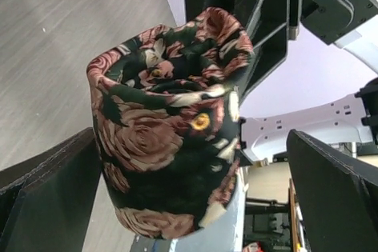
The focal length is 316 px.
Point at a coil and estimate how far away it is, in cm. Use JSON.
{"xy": [169, 142], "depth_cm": 10.2}
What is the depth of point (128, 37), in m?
0.506
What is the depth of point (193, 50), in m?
0.139
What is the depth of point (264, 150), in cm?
51.6
